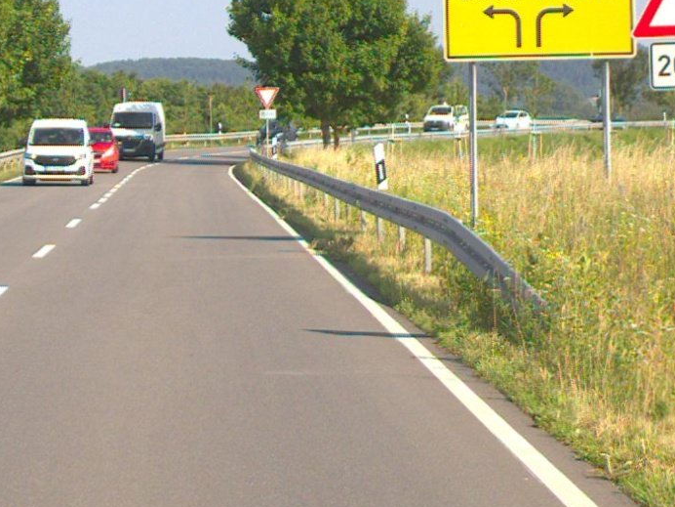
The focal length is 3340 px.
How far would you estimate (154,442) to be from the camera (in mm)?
16253

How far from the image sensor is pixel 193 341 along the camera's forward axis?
23.8 m

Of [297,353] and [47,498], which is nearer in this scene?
[47,498]

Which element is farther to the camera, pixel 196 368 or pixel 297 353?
pixel 297 353

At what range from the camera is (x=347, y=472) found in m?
15.0

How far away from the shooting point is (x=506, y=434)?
1679cm

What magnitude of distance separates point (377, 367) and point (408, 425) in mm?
3925

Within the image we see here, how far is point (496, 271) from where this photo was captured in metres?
27.5

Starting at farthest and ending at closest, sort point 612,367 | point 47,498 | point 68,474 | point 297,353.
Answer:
point 297,353
point 612,367
point 68,474
point 47,498

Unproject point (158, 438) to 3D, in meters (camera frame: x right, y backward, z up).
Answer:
(-0.89, -16.56, -0.91)

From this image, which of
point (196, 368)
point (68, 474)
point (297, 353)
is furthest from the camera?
point (297, 353)

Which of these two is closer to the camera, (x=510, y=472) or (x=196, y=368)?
(x=510, y=472)

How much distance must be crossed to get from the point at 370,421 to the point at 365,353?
5.06 m

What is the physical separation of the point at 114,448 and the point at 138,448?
12cm

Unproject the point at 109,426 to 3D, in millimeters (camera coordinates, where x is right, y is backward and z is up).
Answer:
(-1169, -17173, -882)

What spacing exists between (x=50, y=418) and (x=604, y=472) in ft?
12.2

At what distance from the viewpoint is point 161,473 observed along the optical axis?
48.9ft

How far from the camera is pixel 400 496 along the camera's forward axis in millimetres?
13990

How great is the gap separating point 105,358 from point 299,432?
5327 millimetres

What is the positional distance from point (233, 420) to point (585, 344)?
290cm

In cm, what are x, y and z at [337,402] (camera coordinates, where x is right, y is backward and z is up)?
(0, -1861, -82)

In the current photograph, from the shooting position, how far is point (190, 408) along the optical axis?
1825cm

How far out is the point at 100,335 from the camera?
79.9ft
